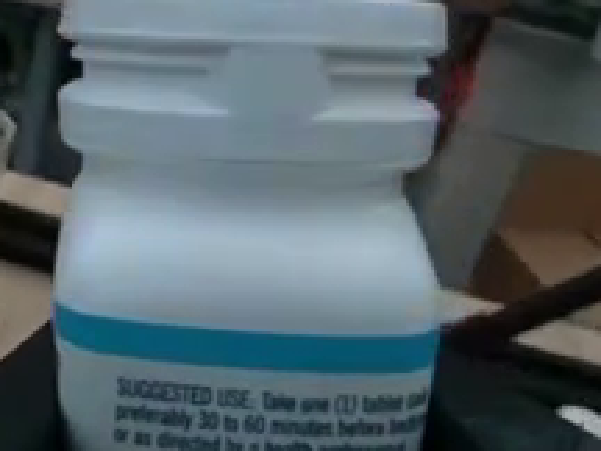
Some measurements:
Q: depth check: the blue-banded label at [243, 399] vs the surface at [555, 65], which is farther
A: surface at [555, 65]
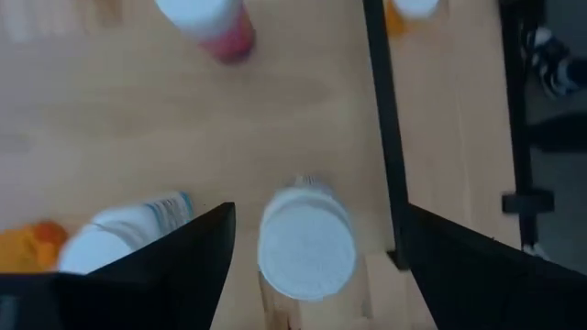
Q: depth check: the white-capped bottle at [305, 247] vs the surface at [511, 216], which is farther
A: surface at [511, 216]
